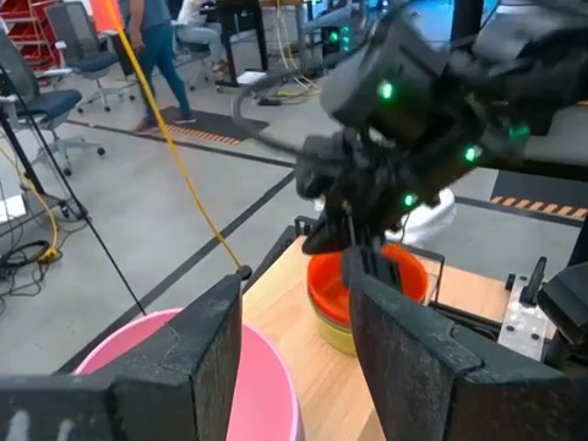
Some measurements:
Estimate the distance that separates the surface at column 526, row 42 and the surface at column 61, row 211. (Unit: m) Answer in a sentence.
The surface at column 61, row 211 lies at a distance from the surface at column 526, row 42 of about 2.91 metres.
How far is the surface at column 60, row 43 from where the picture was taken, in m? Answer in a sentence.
The surface at column 60, row 43 is at a depth of 4.05 metres.
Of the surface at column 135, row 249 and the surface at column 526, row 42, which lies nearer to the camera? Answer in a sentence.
Of the surface at column 135, row 249 and the surface at column 526, row 42, the camera is closer to the surface at column 526, row 42.
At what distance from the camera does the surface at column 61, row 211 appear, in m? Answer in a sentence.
The distance between the lens and the surface at column 61, row 211 is 2.60 metres.
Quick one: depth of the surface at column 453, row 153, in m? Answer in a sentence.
The range from the camera to the surface at column 453, row 153 is 0.30 metres.
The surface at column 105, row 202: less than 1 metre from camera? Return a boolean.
False
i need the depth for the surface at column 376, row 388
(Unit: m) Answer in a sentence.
The surface at column 376, row 388 lies at roughly 0.09 metres from the camera.
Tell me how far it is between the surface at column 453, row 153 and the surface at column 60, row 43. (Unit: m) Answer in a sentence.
The straight-line distance between the surface at column 453, row 153 and the surface at column 60, row 43 is 4.93 metres.
